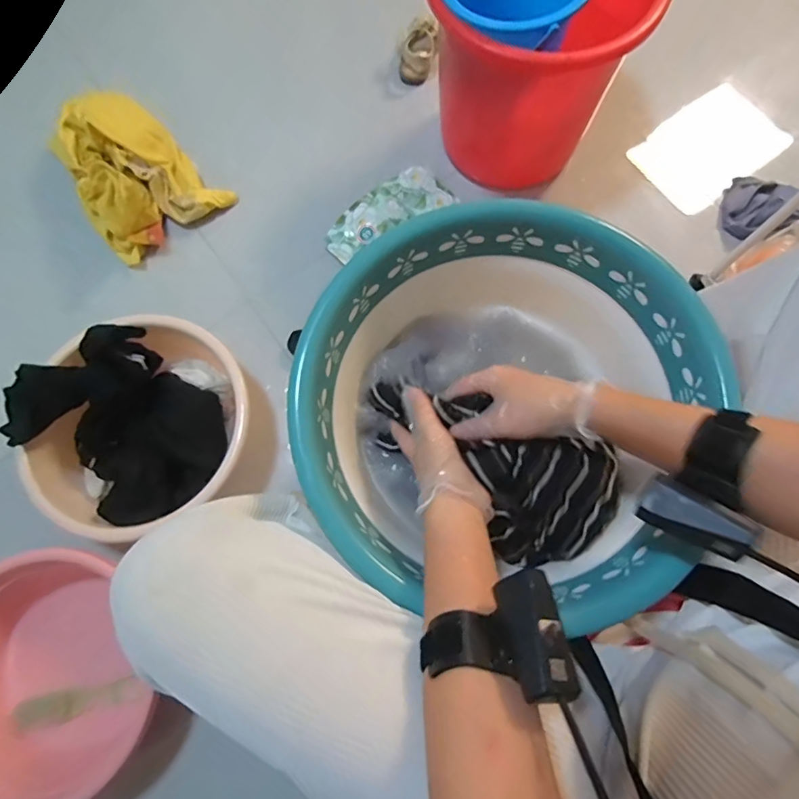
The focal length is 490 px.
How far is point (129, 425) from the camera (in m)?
0.646
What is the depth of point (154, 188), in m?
0.822
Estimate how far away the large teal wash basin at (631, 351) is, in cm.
47.3
